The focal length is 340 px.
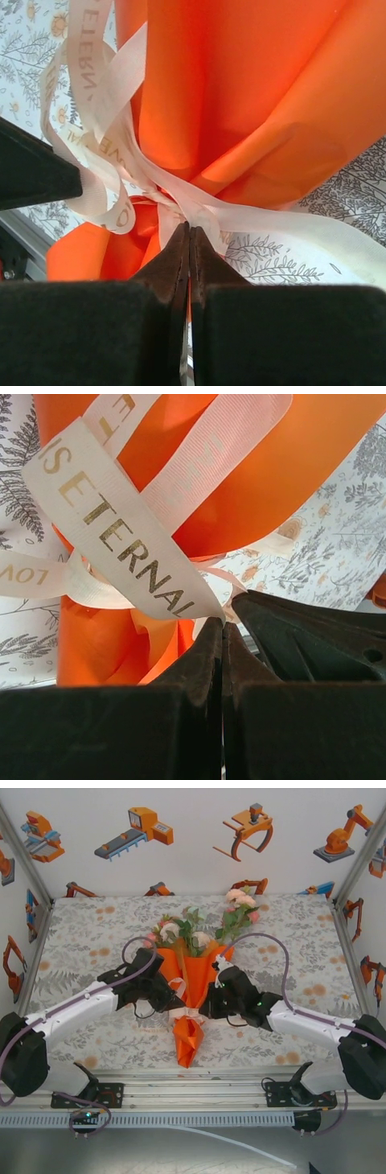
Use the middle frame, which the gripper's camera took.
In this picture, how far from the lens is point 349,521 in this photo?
41.0 cm

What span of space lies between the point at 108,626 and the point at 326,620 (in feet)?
0.394

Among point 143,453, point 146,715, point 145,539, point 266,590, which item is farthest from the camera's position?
point 266,590

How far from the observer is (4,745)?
0.105ft

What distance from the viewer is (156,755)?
0.031 m

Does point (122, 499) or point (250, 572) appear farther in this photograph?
point (250, 572)

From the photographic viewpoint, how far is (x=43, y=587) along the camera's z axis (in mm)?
203

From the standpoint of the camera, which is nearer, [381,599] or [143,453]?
[143,453]

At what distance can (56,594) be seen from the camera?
8.26 inches

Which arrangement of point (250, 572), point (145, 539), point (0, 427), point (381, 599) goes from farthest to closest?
point (381, 599) → point (250, 572) → point (0, 427) → point (145, 539)

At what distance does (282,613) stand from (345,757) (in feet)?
0.526

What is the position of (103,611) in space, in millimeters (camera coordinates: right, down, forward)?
(-48, 13, 191)

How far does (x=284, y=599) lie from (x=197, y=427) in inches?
4.22

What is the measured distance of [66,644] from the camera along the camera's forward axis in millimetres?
201

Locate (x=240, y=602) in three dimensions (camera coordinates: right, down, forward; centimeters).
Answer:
(2.7, 0.9, 19.4)

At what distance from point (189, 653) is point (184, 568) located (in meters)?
0.029

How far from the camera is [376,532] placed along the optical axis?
0.483 meters

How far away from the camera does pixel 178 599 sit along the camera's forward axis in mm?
123

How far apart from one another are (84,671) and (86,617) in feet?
0.105

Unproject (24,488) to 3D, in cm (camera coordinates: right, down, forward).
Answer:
(-8.5, -5.0, 17.8)

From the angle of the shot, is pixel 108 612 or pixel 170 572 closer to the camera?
pixel 170 572

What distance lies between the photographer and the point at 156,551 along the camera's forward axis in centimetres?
11.1

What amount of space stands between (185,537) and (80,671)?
0.101 m
